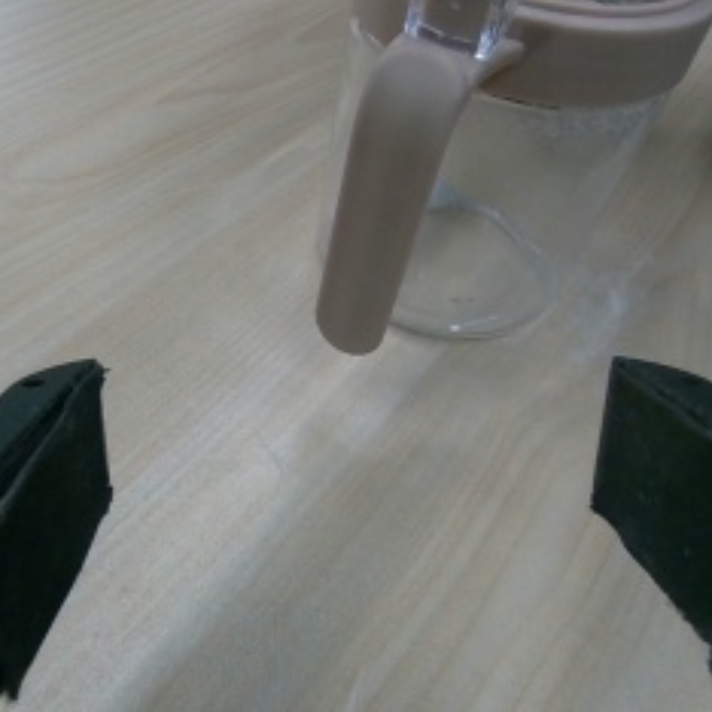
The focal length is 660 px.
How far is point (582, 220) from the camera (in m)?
0.172
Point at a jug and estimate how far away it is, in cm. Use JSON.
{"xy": [509, 80], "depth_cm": 13.0}
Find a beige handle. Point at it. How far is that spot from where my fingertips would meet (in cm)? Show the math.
Where the fingertips would meet: at (357, 391), depth ~ 11.4 cm
Beige handle: at (424, 77), depth ~ 11.4 cm
Ahead = object depth - fingertip depth = 11.4 - 11.4 = 0.0 cm
Right of the fingertips ~ 1.2 cm
Down from the fingertips ~ -5.4 cm
Straight-line distance = sqrt(ahead**2 + right**2 + down**2) = sqrt(0.0**2 + 1.2**2 + (-5.4)**2) = 5.5 cm
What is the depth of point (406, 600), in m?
0.143
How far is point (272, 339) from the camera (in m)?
0.188
